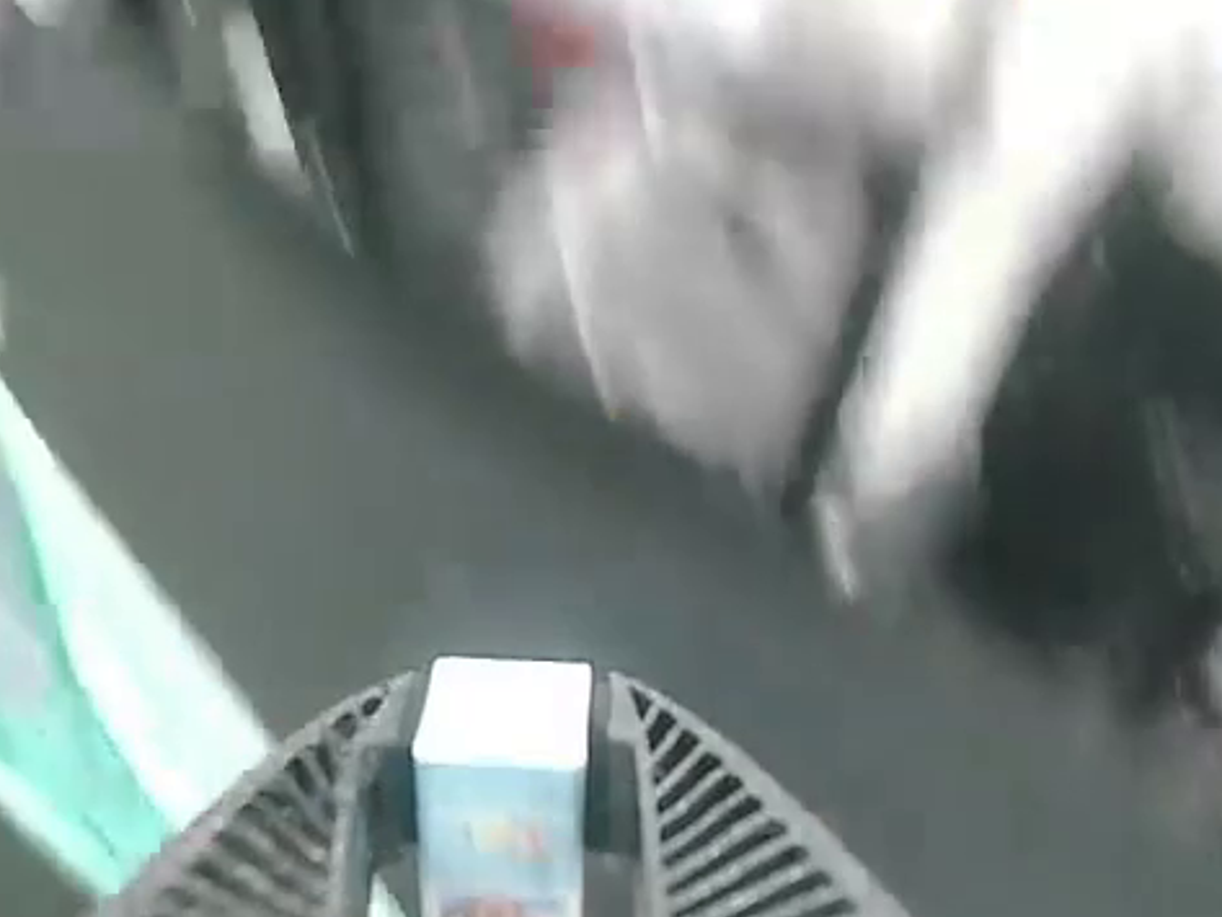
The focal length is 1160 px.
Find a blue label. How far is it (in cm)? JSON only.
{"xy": [505, 895], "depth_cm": 12.3}
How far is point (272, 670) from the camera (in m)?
0.39
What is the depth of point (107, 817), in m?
0.34
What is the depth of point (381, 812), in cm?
11.4
